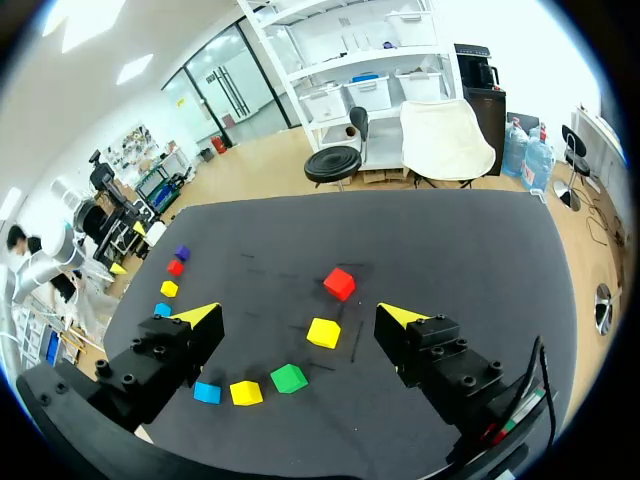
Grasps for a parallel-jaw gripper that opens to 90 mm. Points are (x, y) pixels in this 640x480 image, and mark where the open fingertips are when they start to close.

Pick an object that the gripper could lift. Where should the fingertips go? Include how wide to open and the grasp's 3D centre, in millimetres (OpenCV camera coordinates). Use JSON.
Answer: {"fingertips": [[329, 302], [352, 274]], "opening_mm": 53, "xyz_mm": [51, 80, 294]}

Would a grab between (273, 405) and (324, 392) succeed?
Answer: No

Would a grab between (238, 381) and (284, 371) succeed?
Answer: No

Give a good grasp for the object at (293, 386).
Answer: [[270, 386], [318, 374]]

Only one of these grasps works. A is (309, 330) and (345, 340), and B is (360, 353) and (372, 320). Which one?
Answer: A

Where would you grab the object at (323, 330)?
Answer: [[310, 354], [343, 317]]

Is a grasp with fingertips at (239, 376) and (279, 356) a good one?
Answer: No

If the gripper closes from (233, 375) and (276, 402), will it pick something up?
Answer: Yes

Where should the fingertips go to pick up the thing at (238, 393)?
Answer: [[231, 398], [269, 386]]

